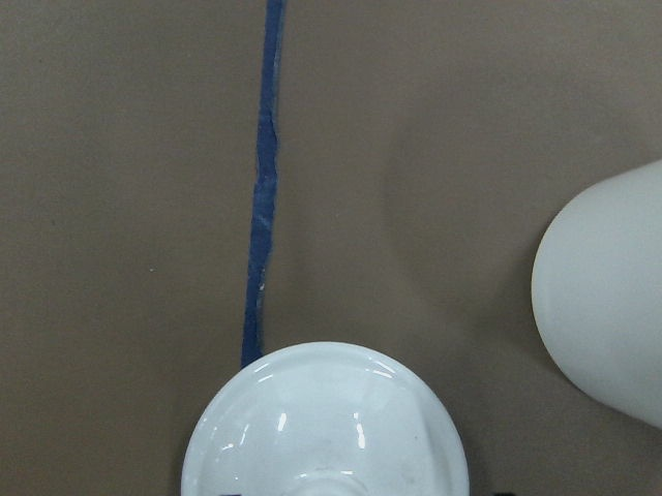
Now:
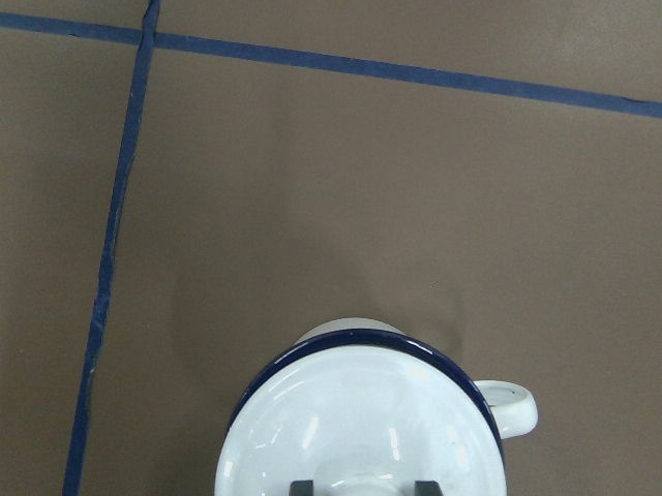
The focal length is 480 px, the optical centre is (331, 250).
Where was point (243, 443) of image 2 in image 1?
moved
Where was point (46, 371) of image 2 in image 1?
[191, 295]
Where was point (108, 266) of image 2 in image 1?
[269, 135]
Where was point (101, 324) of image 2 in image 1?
[268, 221]
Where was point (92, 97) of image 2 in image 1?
out of view
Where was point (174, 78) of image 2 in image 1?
out of view
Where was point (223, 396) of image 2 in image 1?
[458, 304]
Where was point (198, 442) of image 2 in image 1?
[428, 375]
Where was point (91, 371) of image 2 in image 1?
[261, 287]
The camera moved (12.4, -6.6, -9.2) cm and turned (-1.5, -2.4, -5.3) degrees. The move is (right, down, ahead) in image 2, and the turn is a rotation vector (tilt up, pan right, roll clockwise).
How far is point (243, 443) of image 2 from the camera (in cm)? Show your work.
Same point in image 1: it moved, so can't triangulate
Estimated depth ≈ 16.7 cm
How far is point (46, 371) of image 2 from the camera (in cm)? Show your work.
Same point in image 1: (191, 295)
Lens distortion: small
Corrected for the turn = (191, 295) rotated by (1.5, 2.4, 5.3) degrees = (210, 270)
Shift in x = 210 − 46 = 164 px
Pixels from centre = 210 − 331 = -121 px
Depth = (focal length × move right − pixels from centre × move ahead) / shift = (480 × 12.4 − (-121) × (-9.2)) / 164 = (5952 − 1113.2) / 164 = 4838.8 / 164 = 29.5 cm
